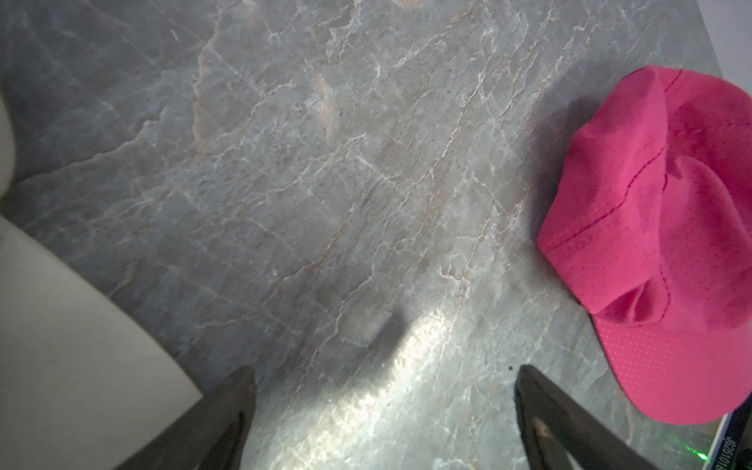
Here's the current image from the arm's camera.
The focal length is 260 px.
What side-to-side motion aligns the claw with the cap (cm)? Just the number. Count right as positive.
Answer: +13.1
Up-down offset from the TCP line to the cap, per the wrist camera (cm)? Just the number. Use signs: + is down.
Answer: -2.5
Along the gripper's pointing direction, how far is the fingertip plane from the cap (cm)? Just the number.
Answer: 5.1
